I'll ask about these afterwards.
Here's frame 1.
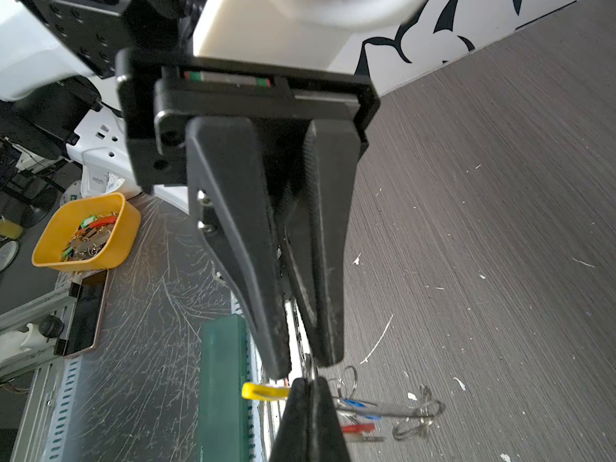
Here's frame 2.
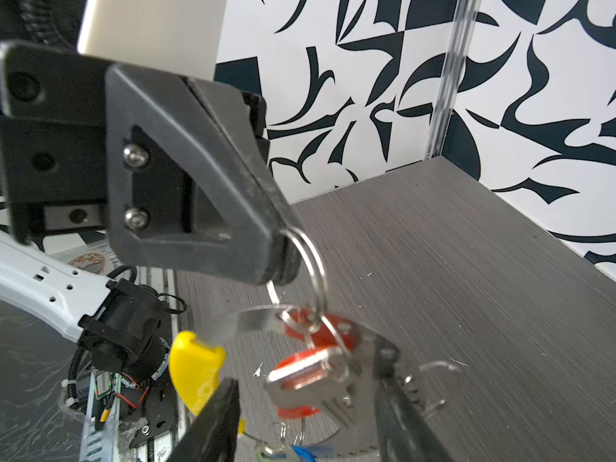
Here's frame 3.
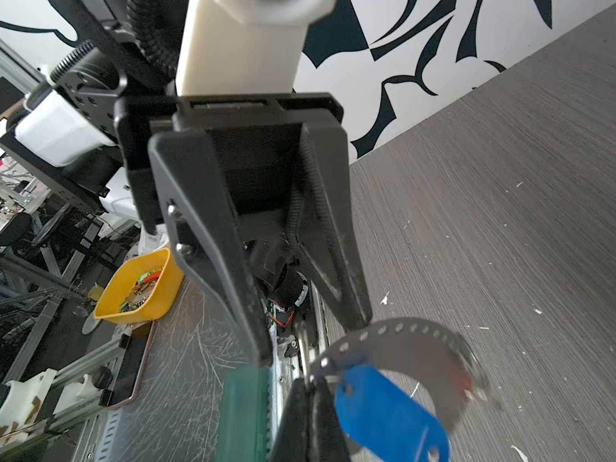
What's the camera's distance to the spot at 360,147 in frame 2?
0.781 meters
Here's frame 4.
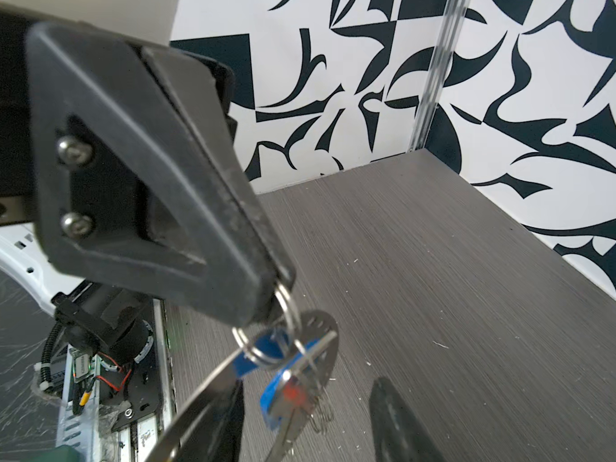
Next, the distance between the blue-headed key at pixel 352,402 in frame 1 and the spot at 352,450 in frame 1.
0.369 meters
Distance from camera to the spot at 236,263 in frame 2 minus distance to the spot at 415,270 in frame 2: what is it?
-0.476 meters
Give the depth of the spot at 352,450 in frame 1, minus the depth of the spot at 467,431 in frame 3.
-0.251 meters
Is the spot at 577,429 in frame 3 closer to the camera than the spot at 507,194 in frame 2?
yes
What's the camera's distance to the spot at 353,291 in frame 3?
0.109 meters
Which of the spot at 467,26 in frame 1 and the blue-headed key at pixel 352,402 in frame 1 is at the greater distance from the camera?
the spot at 467,26 in frame 1
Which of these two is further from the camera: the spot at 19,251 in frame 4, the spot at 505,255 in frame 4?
the spot at 505,255 in frame 4
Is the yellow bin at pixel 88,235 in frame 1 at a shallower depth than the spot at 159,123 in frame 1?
no
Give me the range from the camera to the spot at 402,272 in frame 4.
0.555 meters
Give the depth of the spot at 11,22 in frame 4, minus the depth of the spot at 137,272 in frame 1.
-0.578 meters
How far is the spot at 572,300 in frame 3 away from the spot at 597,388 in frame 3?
0.080 meters
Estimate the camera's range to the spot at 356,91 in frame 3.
0.636 meters
